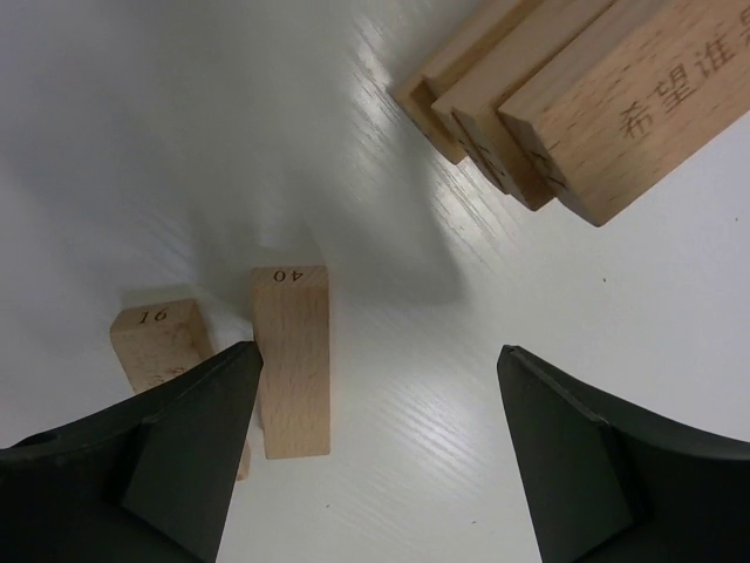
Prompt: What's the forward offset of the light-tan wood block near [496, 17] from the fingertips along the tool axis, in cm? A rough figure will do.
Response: 3cm.

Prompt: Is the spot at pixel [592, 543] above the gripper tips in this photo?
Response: No.

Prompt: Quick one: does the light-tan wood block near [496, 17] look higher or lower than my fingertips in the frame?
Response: Higher.

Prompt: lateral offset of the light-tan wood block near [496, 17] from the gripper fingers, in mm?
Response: Right 29mm.

